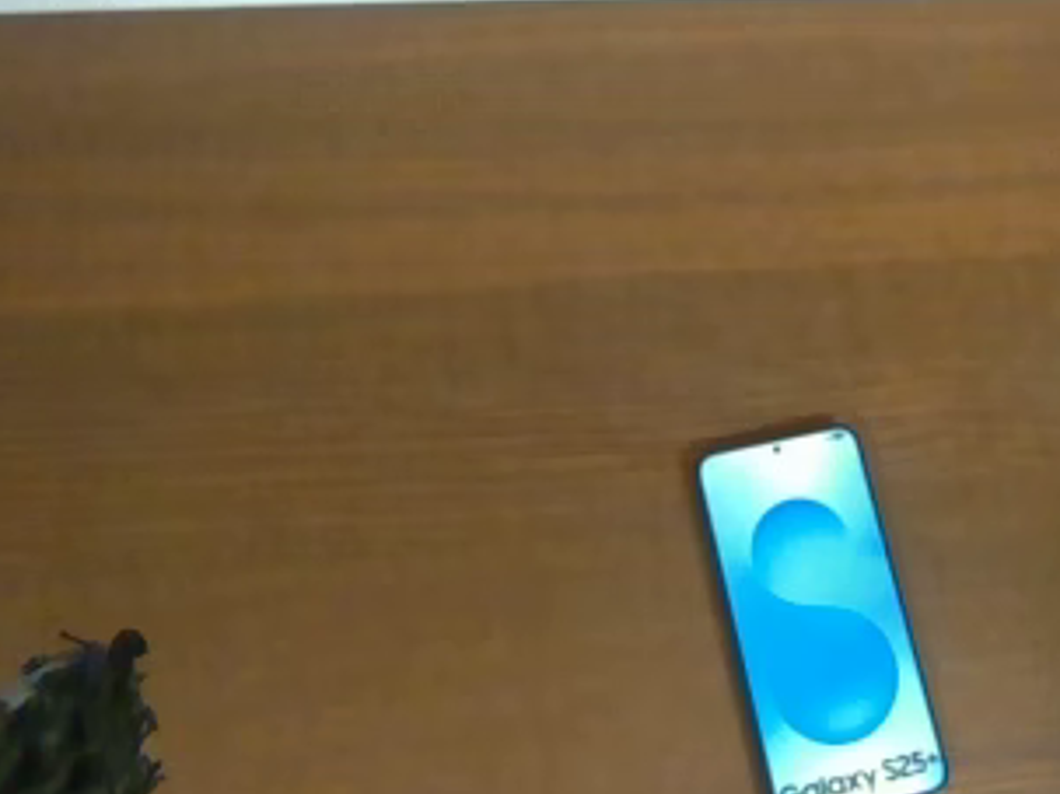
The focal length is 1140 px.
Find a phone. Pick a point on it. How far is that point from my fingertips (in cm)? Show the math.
Where the fingertips would meet: pixel (680, 723), depth ≈ 9.5 cm
Phone: pixel (816, 613), depth ≈ 48.6 cm
Ahead = object depth − fingertip depth = 48.6 − 9.5 = 39.1 cm
Right of the fingertips ≈ 5.4 cm
Down from the fingertips ≈ 9.1 cm
Straight-line distance = √(ahead² + right² + down²) = √(39.1² + 5.4² + 9.1²) = 40.5 cm
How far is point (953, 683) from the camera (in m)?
0.49
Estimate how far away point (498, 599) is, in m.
0.48
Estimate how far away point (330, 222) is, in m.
0.52
